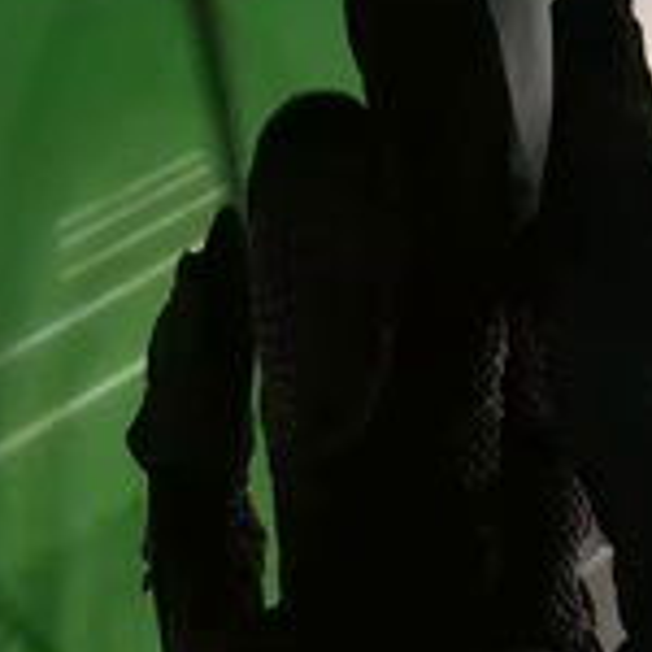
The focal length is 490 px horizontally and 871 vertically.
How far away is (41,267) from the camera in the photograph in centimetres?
118.5

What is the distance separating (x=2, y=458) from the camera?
1206 mm

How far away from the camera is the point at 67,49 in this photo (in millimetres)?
1138

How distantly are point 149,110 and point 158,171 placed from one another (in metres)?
0.082

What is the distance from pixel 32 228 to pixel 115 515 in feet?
1.462

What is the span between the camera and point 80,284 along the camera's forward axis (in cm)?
122.1

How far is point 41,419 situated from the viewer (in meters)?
1.228

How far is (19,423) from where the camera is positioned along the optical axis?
121.2 cm

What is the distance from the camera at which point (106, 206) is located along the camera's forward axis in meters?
1.217

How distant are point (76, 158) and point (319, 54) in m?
0.593

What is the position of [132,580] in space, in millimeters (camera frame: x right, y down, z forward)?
(-518, 387, 1361)

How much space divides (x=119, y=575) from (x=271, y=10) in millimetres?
918

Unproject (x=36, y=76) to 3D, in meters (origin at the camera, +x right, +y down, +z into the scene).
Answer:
(-0.623, -0.304, 1.126)

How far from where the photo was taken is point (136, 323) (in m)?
1.283
